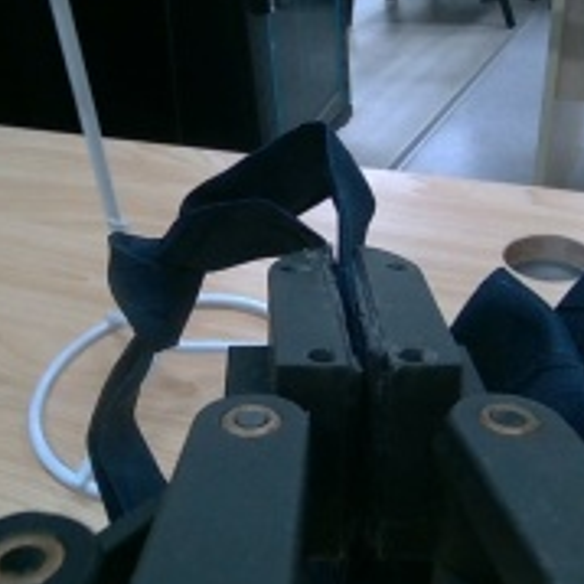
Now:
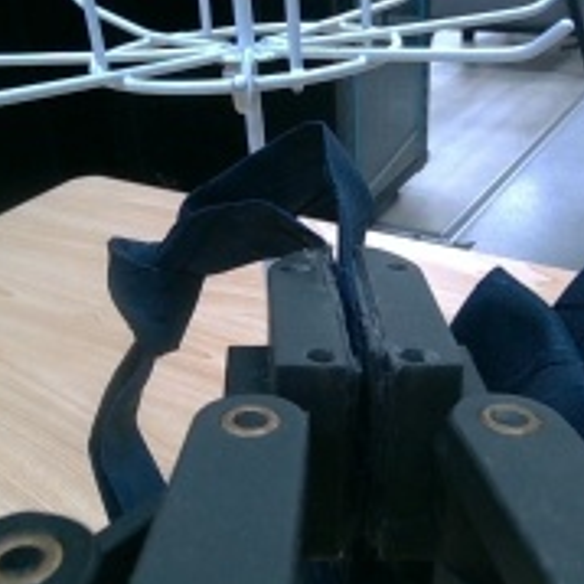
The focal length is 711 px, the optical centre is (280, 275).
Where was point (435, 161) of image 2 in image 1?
[360, 116]
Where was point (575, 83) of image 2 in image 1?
[496, 33]
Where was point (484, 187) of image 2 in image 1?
[409, 139]
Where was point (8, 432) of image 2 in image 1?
out of view
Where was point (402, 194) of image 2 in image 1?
hidden
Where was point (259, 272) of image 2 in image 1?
[142, 199]
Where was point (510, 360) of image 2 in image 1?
on the gripper
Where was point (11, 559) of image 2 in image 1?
on the gripper
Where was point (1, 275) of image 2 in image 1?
out of view
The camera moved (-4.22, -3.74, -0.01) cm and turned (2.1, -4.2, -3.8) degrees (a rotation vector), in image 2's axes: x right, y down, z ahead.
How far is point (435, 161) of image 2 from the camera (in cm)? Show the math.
In image 1: (360, 116)
Lens distortion: small
Corrected for the turn = (360, 116) rotated by (-2.1, 4.2, 3.8) degrees = (422, 149)
Disparity in x = 422 - 435 = -13 px
Pixels from centre = 422 - 280 = 142 px
Depth = (focal length * move right - pixels from centre * move ahead) / disparity = (711 * (-4.22) - 142 * (-0.01)) / (-13) = (-3000.42 - (-1.42)) / (-13) = -2999 / (-13) = 230.7 cm
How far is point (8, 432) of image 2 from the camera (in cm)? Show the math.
In image 1: out of view, so can't triangulate
Depth: about 38.2 cm
